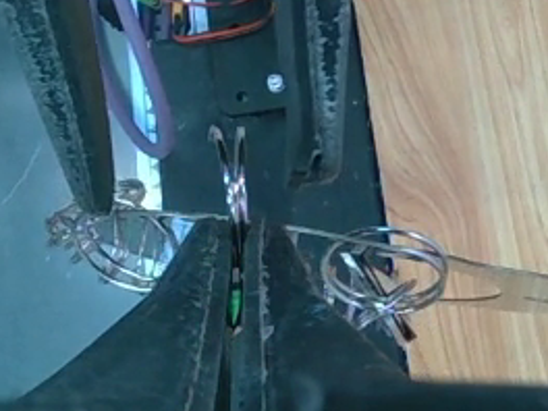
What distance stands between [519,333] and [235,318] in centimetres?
38.3

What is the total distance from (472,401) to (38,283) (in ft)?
1.58

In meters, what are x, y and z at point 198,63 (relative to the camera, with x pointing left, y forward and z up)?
(0.043, 0.501, 0.081)

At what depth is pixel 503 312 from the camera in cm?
46.1

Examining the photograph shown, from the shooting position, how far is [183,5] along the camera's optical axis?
1.669 feet

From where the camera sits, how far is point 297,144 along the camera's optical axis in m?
0.13

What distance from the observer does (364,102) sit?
490mm

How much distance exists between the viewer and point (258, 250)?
0.12 m

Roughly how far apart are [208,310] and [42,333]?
0.41 metres

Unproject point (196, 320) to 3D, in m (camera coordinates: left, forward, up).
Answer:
(0.009, 0.099, -0.012)

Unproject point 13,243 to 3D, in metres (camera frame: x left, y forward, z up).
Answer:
(0.147, 0.501, -0.021)

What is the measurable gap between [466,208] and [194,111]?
6.18 inches

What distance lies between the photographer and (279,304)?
4.07 inches

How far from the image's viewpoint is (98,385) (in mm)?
81

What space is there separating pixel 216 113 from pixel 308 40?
0.38 meters

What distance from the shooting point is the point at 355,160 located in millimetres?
484

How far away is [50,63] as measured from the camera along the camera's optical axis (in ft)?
0.37

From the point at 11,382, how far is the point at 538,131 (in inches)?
12.34
